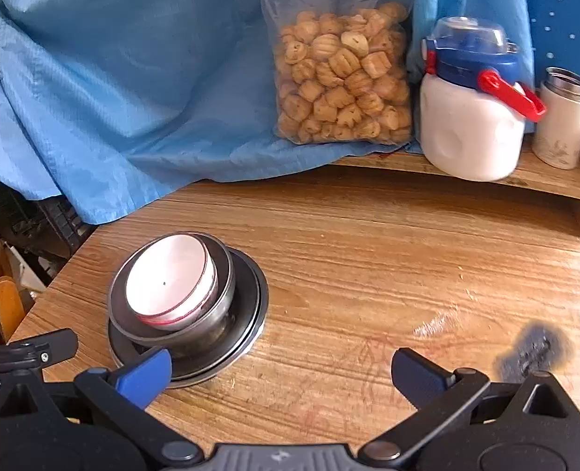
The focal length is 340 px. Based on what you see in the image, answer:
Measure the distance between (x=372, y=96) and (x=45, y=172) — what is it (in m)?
0.447

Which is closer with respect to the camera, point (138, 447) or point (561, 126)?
point (138, 447)

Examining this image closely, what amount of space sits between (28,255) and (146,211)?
59.6cm

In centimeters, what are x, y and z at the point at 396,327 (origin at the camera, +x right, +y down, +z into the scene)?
(9.6, 8.1, 29.1)

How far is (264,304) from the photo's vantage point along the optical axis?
29.7 cm

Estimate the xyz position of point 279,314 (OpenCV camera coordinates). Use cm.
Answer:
(-1.0, 7.6, 32.5)

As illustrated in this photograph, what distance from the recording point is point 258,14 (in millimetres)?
393

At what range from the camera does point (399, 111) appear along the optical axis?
1.160 feet

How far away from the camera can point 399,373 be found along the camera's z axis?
116mm

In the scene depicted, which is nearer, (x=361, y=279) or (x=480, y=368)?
(x=480, y=368)

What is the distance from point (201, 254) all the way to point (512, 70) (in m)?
0.329

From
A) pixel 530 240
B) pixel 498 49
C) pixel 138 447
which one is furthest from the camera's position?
pixel 530 240

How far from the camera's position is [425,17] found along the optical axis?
0.268 meters

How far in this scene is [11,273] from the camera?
1.568 feet

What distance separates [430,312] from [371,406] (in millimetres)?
106

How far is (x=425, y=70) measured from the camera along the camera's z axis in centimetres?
29.0

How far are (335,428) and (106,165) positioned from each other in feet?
1.627

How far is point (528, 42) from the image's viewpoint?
0.838 feet

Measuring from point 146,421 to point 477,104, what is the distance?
0.323 metres

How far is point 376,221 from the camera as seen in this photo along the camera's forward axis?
0.399 meters

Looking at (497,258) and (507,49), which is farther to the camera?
(497,258)

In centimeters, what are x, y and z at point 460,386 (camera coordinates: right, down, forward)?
(4.5, 3.9, 7.6)

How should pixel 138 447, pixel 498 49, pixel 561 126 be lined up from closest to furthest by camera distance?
1. pixel 138 447
2. pixel 498 49
3. pixel 561 126
